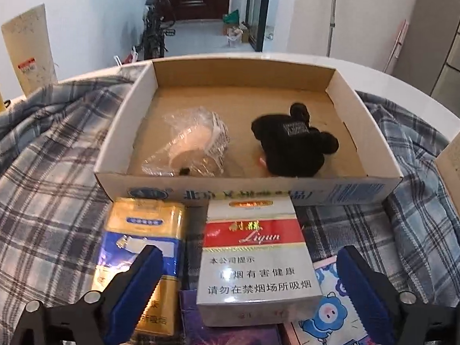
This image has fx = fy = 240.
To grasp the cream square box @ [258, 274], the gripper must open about 5.5 centimetres.
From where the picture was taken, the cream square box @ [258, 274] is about 10.5 centimetres away.
